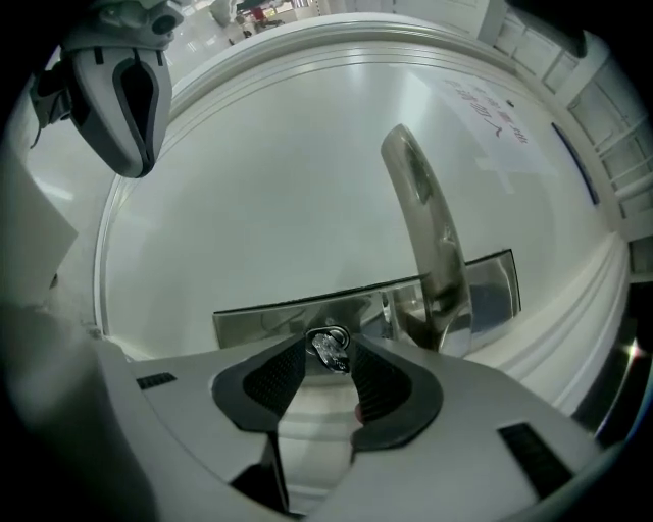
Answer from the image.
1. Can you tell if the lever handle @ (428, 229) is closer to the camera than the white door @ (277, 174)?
Yep
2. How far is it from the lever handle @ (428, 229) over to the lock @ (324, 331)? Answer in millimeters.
102 mm
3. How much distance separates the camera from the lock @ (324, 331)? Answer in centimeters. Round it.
12 cm
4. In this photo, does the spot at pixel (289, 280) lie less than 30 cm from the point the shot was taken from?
Yep
